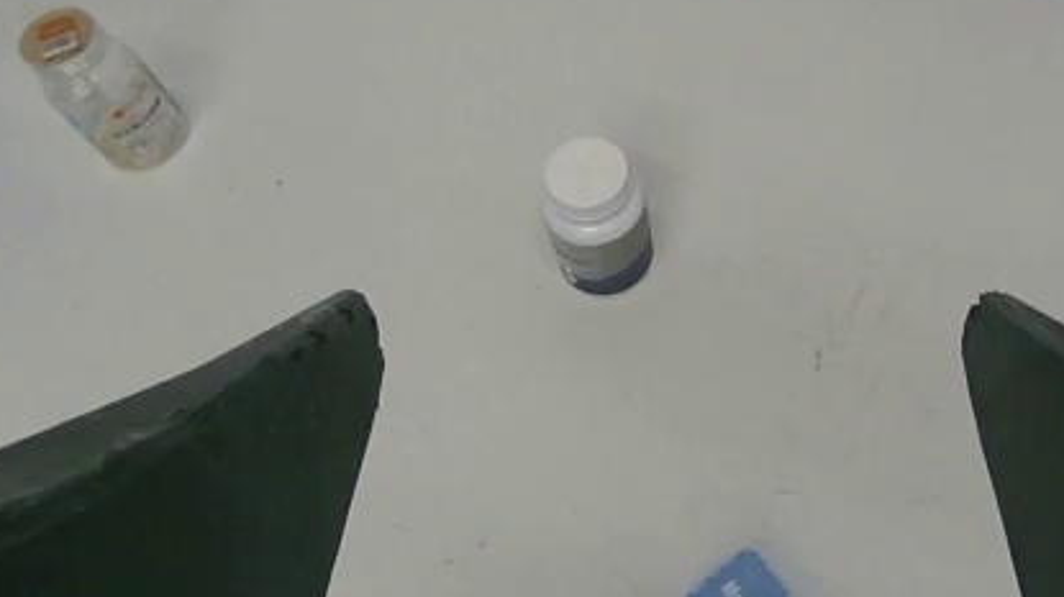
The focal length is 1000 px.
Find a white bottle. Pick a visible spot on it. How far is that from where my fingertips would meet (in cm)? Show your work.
Where the fingertips would meet: at (673, 312), depth ≈ 14.9 cm
White bottle: at (596, 219), depth ≈ 46.2 cm
Forward = object depth - fingertip depth = 46.2 - 14.9 = 31.3 cm
Right of the fingertips ≈ -3.9 cm
Down from the fingertips ≈ -0.6 cm
Distance = √(forward² + right² + down²) = √(31.3² + (-3.9)² + (-0.6)²) = 31.5 cm
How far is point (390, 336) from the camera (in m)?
0.516
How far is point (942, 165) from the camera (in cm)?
55.3
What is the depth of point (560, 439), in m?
0.484
